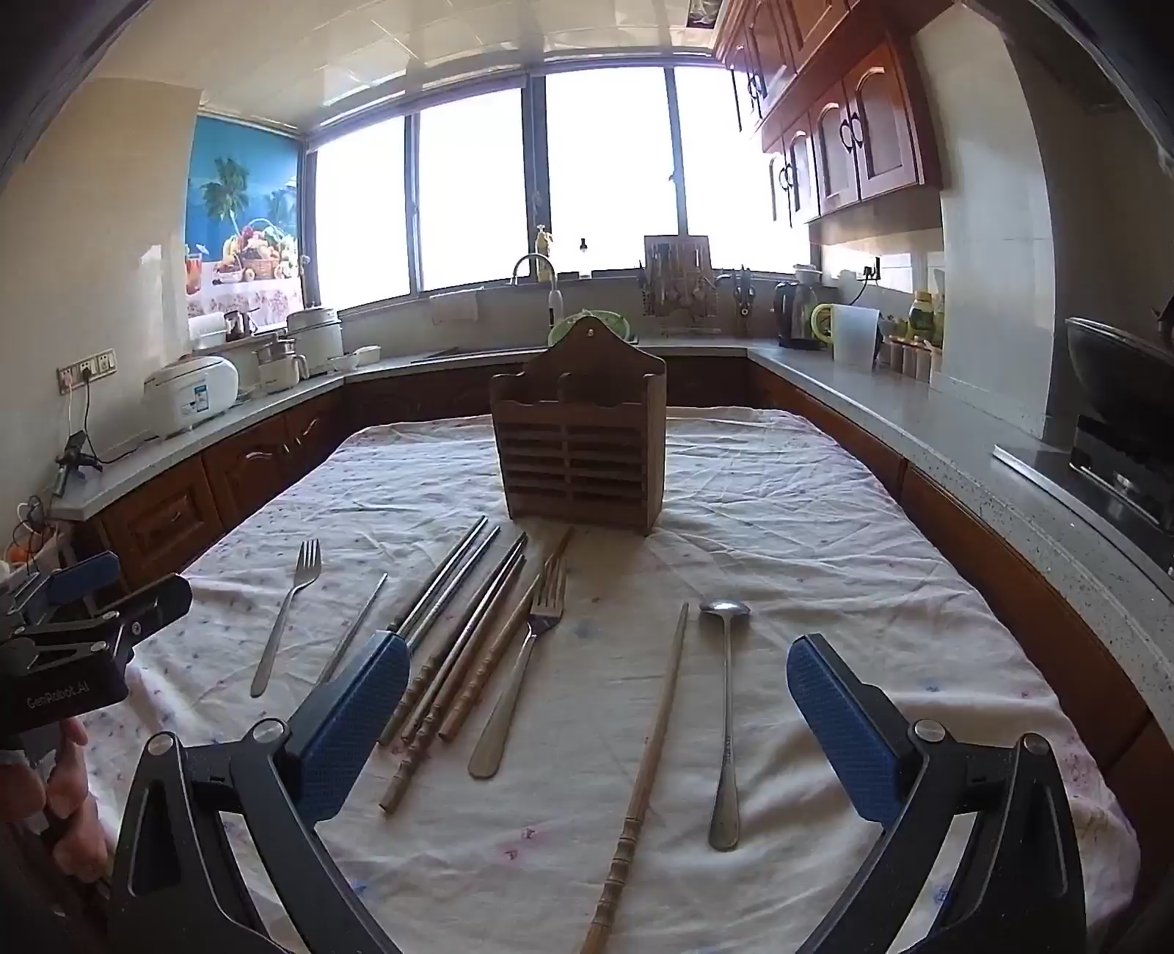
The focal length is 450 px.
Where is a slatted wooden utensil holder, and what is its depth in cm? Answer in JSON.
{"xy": [580, 419], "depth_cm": 37.5}
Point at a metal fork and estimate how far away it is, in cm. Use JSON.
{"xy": [307, 568], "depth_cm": 35.9}
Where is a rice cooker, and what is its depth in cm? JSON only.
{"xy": [315, 329], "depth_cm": 156.9}
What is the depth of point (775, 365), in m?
1.018
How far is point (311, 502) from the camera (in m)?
0.504
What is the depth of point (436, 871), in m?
0.137
